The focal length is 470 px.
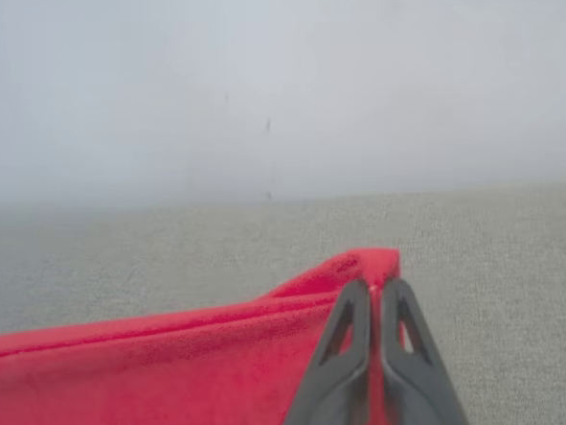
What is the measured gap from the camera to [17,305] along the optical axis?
0.394 metres

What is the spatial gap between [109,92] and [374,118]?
275 mm

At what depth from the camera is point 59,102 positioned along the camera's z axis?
1.880ft

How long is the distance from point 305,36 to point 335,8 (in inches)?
1.49

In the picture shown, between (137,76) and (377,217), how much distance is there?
29.8 centimetres

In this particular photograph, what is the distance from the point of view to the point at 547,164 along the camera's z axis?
0.465 metres

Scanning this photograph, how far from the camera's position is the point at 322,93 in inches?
19.30

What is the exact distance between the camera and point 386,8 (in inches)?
16.91

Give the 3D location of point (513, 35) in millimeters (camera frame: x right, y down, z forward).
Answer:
(206, -161, 410)

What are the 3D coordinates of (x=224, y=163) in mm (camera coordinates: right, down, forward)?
(-62, -53, 568)

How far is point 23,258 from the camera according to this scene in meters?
0.454

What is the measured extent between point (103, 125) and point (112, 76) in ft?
0.201

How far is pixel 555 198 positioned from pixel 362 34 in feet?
0.754

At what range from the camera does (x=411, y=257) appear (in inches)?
12.71

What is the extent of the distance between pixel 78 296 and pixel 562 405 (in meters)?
0.343

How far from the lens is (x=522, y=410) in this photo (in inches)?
8.17

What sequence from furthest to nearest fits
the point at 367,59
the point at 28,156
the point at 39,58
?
the point at 28,156 → the point at 39,58 → the point at 367,59

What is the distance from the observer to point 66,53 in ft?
1.762

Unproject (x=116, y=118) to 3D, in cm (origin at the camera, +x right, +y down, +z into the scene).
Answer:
(-17.2, -9.7, 56.8)

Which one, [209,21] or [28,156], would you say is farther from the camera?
[28,156]

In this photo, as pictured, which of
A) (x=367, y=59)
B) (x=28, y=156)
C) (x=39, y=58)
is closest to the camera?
(x=367, y=59)

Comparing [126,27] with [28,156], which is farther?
[28,156]

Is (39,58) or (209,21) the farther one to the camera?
(39,58)
